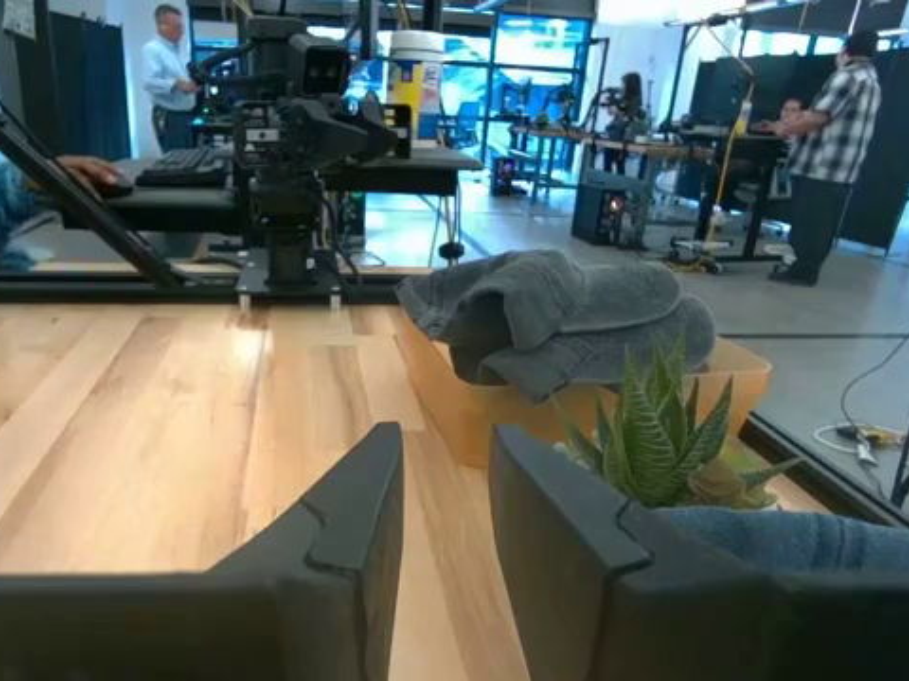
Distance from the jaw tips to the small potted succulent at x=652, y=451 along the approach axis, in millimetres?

Around 151 millimetres to go.

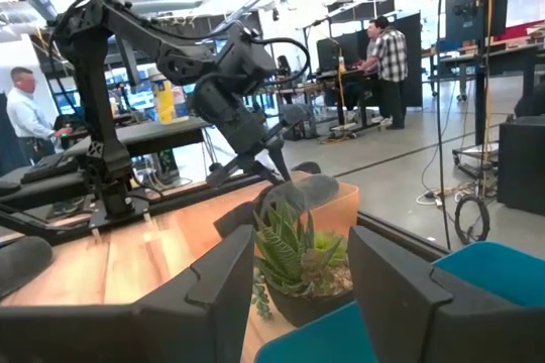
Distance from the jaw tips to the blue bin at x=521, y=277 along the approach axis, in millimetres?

Around 140 millimetres to go.

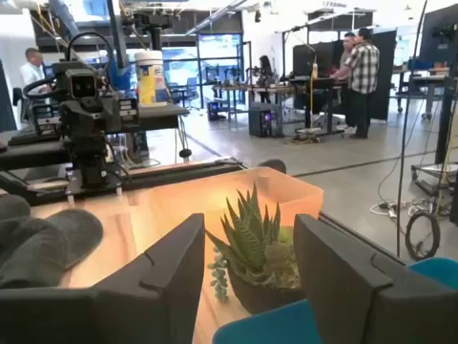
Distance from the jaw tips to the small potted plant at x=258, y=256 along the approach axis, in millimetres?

Around 159 millimetres to go.

